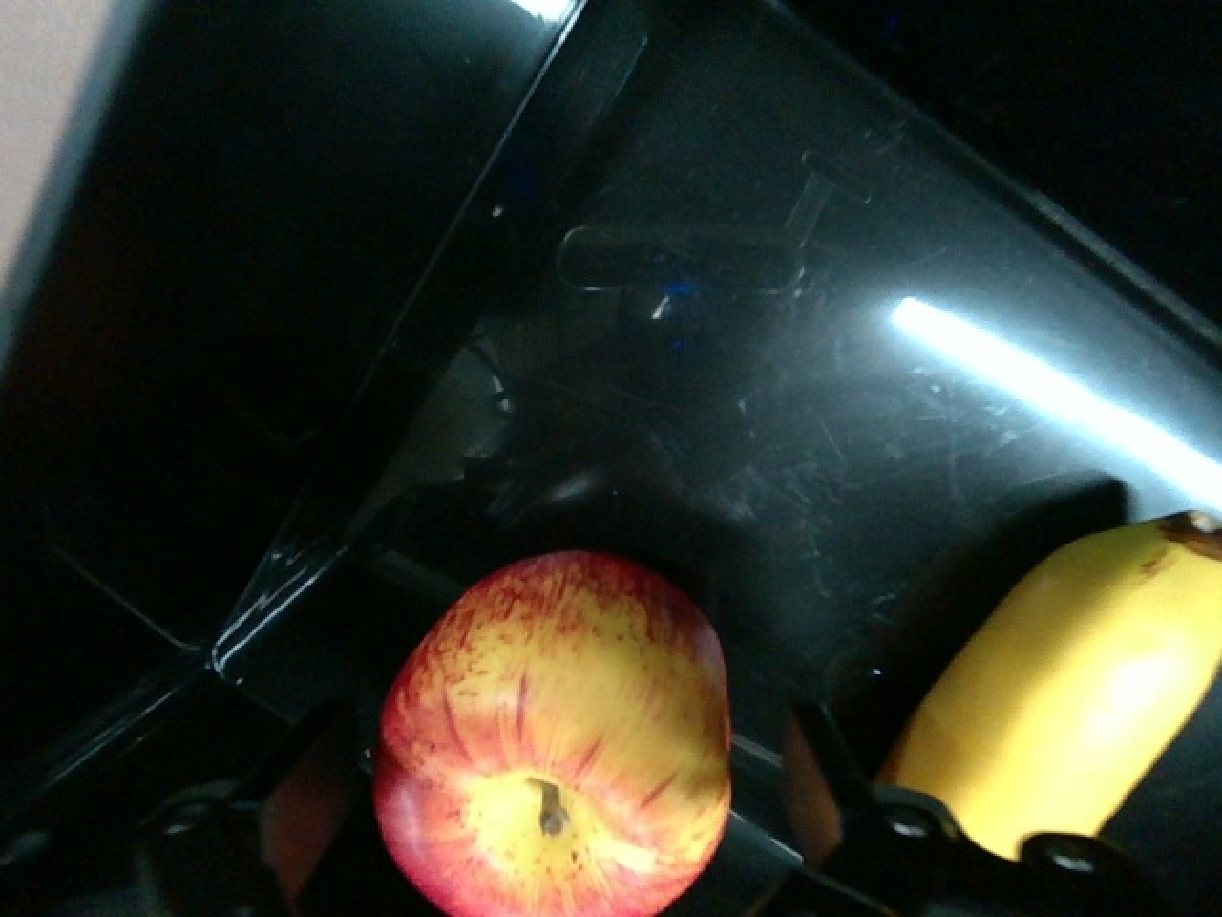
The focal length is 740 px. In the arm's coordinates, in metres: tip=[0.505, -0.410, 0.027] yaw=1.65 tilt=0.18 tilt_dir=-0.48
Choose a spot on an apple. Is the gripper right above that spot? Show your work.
Apple: pixel (554, 736)
Going straight down, the gripper lands at: (570, 746)
Error right in the image ≈ 0.004 m
Error up in the image ≈ 0.027 m
Image right, in the arm's axes = (cos(yaw), sin(yaw)) = (cos(1.65), sin(1.65)) = (-0.079, 0.997)
Image up, in the arm's axes = (-sin(yaw), cos(yaw)) = (-0.997, -0.079)
Move = error right * image right + error up * image up = 0.004 * (-0.079, 0.997) + 0.027 * (-0.997, -0.079) = (-0.027, 0.002) m
Target = tip + move = (0.505, -0.410) + (-0.027, 0.002) = (0.478, -0.408) m
Distance to move = sqrt((-0.027)^2 + 0.002^2) = 0.027 m
Lined up (within 0.02 m)? 0.027 >= 0.02, so no
